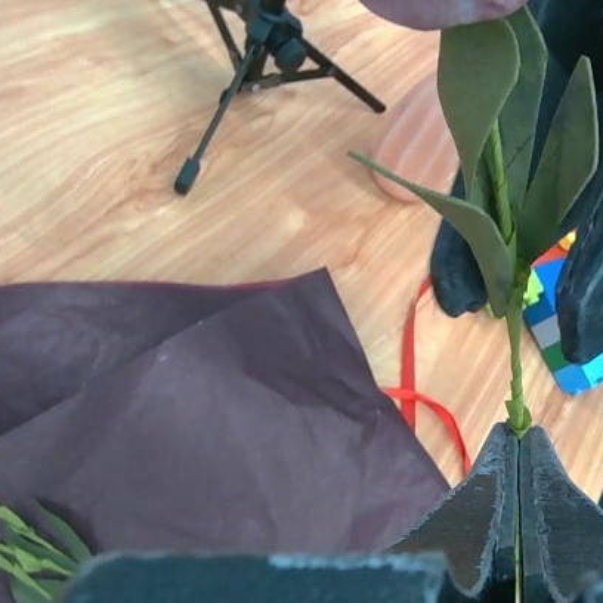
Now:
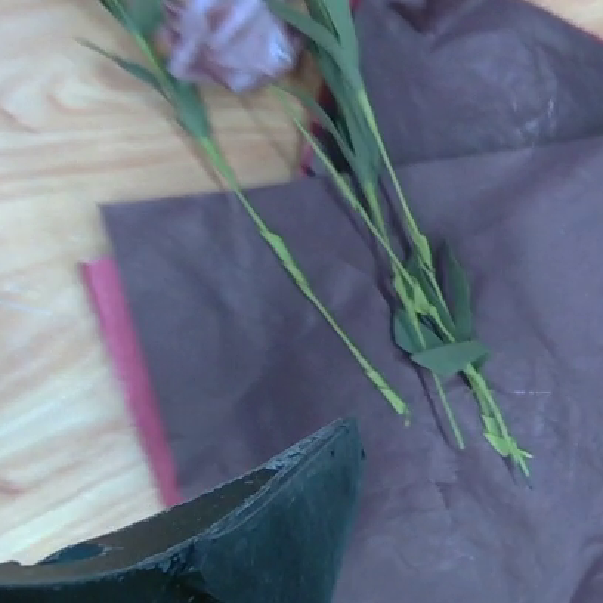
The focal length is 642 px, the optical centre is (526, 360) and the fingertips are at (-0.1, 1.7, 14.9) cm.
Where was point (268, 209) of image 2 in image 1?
out of view
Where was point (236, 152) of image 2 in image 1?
out of view
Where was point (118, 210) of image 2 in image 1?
out of view
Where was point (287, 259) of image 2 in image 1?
out of view
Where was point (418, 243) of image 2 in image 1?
[3, 515]
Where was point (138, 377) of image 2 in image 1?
out of view
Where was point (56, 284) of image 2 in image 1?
out of view
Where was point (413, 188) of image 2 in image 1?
out of view
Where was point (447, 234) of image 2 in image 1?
[34, 494]
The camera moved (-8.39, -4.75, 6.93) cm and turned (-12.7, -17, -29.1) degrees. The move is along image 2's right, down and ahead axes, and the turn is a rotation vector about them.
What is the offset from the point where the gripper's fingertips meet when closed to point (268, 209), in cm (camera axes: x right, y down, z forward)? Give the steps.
In image 1: out of view, so can't triangulate
Depth by eye: about 23.8 cm
Right of the camera = (x - centre x) * depth / focal length = (268 - 526) * 23.8 / 642 = -9.6 cm
Down from the camera = (y - centre y) * depth / focal length = (209 - 360) * 23.8 / 642 = -5.6 cm
Offset = (right, down, depth) - fingertips = (-9.6, -5.6, 23.8) - (-0.1, 1.7, 14.9) = (-9.5, -7.3, 8.9) cm
Would the fingertips close on that exact spot? no
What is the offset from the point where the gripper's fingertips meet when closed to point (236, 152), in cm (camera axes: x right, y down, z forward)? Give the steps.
In image 1: out of view, so can't triangulate
Depth by eye: about 24.5 cm
Right of the camera = (x - centre x) * depth / focal length = (236 - 526) * 24.5 / 642 = -11.1 cm
Down from the camera = (y - centre y) * depth / focal length = (152 - 360) * 24.5 / 642 = -7.9 cm
Offset = (right, down, depth) - fingertips = (-11.1, -7.9, 24.5) - (-0.1, 1.7, 14.9) = (-11.0, -9.6, 9.6) cm
Would the fingertips close on that exact spot? no
